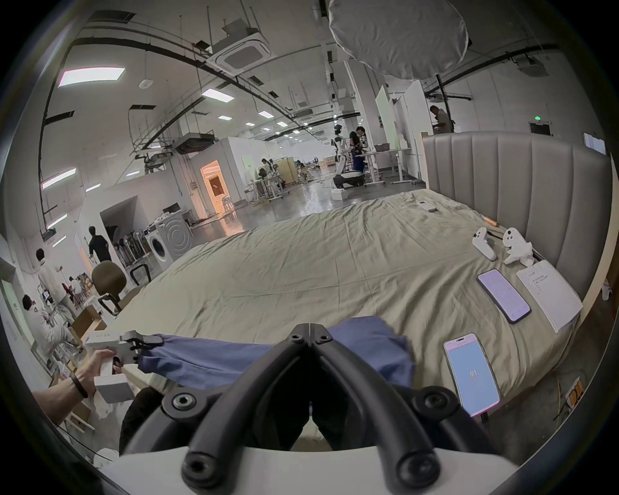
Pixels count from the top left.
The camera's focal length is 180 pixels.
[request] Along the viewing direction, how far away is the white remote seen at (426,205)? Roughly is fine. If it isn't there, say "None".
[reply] 0.8 meters
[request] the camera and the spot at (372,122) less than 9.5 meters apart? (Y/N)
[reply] Y
